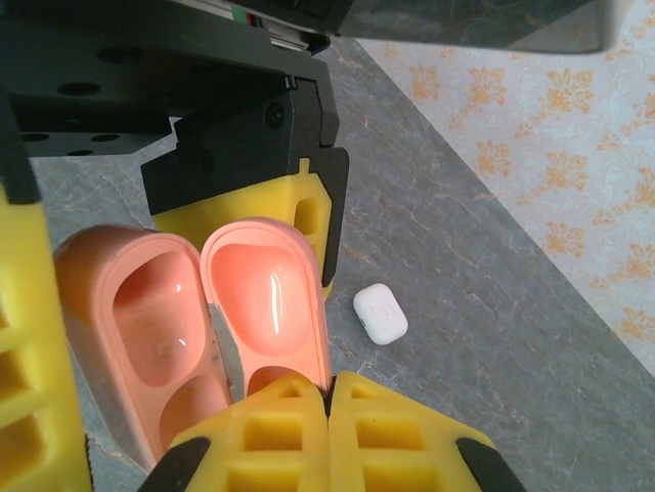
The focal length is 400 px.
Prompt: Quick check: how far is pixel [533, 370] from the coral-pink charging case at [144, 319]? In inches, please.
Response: 19.3 inches

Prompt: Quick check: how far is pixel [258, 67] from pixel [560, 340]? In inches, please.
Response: 21.0 inches

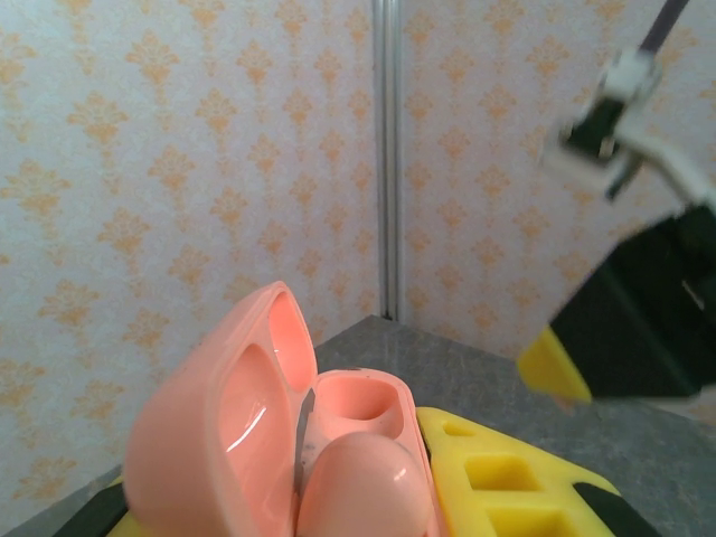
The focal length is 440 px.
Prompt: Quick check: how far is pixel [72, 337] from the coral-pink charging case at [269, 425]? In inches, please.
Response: 19.7 inches

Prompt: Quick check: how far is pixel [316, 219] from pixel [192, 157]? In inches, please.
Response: 9.5 inches

